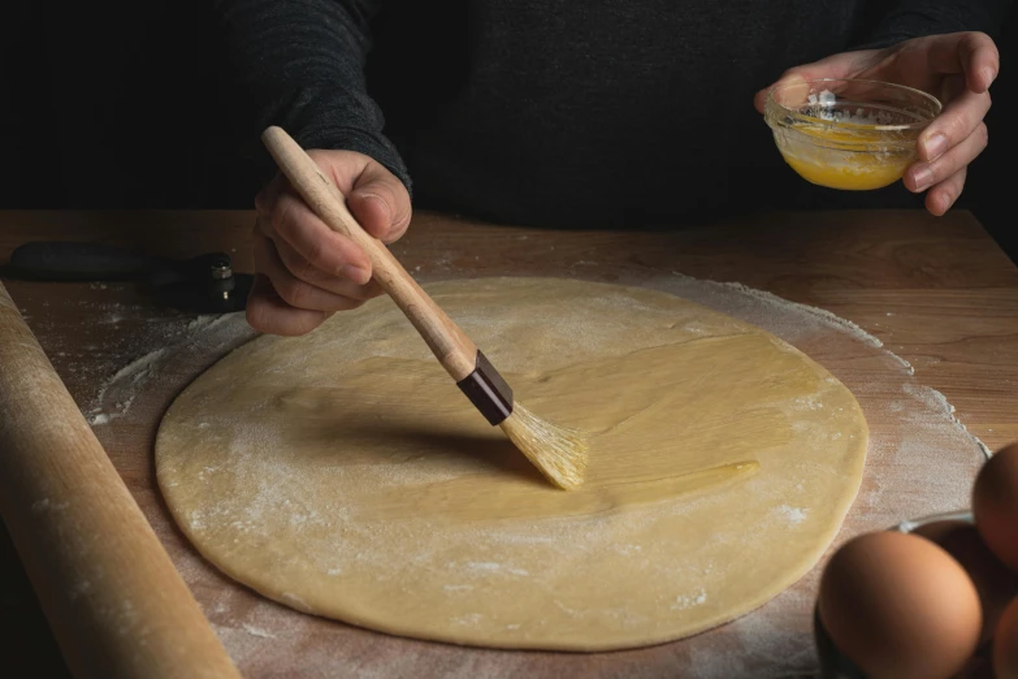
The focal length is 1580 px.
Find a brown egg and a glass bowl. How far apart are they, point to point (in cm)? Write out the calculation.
Brown egg: pixel (900, 608), depth ≈ 55.5 cm
Glass bowl: pixel (848, 130), depth ≈ 82.0 cm
Gap across the image ≈ 20.6 cm
Depth gap = 82.0 - 55.5 = 26.5 cm
Total distance = sqrt(gap across the image^2 + depth gap^2) = sqrt(20.6^2 + 26.5^2) = 33.6 cm
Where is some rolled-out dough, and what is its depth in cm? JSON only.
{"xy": [473, 513], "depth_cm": 71.0}
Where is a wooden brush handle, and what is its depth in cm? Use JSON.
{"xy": [378, 255], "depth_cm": 74.0}
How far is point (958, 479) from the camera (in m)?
0.75
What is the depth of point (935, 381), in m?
0.84
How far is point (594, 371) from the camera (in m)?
0.83
